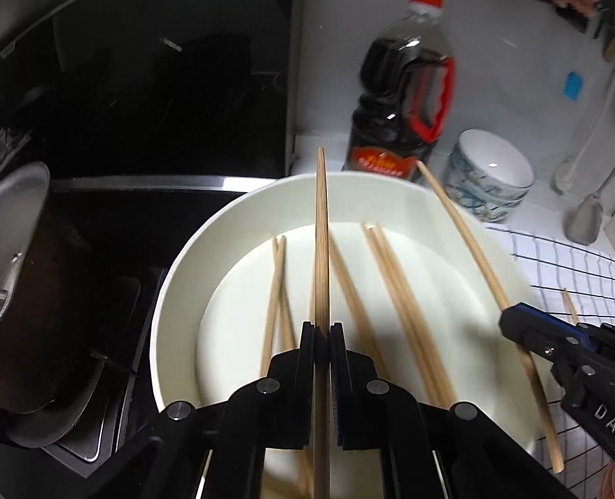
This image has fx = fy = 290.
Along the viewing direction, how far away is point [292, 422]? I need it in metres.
I'd say 0.069 metres.
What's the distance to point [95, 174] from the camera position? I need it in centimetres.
Approximately 35.1 centimetres.
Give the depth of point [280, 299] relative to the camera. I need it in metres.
Looks like 0.233 metres.
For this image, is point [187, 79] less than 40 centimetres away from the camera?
yes
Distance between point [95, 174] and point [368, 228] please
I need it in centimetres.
Roughly 41.6 centimetres in a straight line.
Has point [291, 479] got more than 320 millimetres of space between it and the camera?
no
